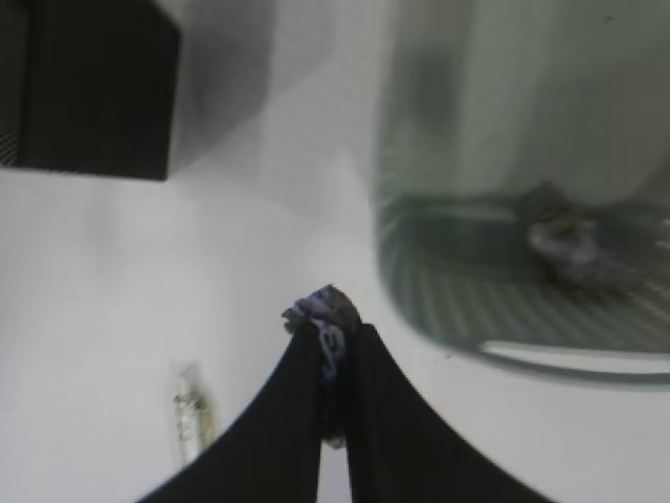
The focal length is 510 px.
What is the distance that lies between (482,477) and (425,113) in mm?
200

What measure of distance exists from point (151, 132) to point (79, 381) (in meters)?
0.132

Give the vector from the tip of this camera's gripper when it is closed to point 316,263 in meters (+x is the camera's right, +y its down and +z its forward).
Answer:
(-0.009, -0.010, 0.129)

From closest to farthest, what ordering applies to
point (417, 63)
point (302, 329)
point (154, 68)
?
point (302, 329) → point (154, 68) → point (417, 63)

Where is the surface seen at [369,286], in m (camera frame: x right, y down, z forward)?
(0.016, 0.027, 0.251)

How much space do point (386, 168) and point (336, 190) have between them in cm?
2.6

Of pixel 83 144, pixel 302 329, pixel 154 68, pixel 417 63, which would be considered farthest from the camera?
pixel 417 63

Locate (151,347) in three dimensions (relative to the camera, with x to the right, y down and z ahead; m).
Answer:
(-0.092, 0.058, 0.256)

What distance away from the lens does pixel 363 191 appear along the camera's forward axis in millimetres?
247

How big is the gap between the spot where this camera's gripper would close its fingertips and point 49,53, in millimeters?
114

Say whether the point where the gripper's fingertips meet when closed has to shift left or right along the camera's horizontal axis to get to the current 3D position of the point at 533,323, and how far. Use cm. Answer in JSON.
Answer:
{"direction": "right", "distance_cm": 7.4}

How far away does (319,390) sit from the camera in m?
0.098

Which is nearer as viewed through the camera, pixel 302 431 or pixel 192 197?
pixel 302 431

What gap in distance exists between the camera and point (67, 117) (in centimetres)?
16.1

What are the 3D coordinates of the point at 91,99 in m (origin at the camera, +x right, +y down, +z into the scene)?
(-0.082, -0.044, 0.173)

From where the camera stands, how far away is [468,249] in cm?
24.8

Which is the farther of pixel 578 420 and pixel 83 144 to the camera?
pixel 578 420

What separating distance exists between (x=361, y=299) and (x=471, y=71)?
0.119 metres

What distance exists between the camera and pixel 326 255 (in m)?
0.250

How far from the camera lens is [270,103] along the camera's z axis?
246 millimetres

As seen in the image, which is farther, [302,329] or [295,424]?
[302,329]

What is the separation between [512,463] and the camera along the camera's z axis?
254mm

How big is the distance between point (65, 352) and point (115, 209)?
0.251 feet

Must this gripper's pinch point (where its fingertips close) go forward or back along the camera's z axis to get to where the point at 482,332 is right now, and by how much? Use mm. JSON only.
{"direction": "forward", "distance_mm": 56}

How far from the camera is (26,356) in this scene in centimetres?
25.8

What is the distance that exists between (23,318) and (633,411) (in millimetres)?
303

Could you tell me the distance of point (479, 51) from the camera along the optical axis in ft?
0.786
